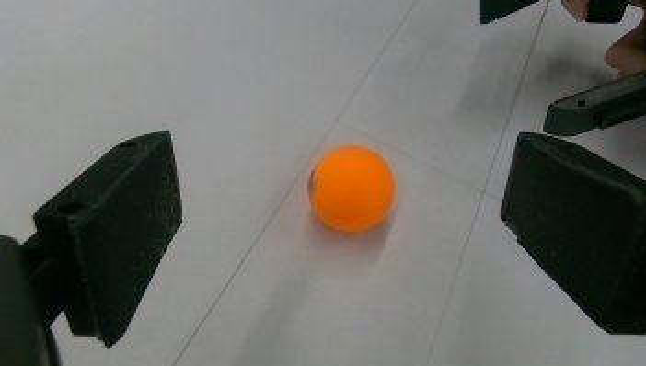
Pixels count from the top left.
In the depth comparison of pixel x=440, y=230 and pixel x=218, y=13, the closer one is pixel x=440, y=230.
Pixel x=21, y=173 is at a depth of 0.19 m.
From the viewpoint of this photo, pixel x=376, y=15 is 0.30 m away.
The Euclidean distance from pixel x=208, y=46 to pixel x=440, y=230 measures 0.18 m.
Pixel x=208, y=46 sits 0.26 m from the camera.
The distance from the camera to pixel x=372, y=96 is 0.25 m.
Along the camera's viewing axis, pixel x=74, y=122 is 0.21 m out.
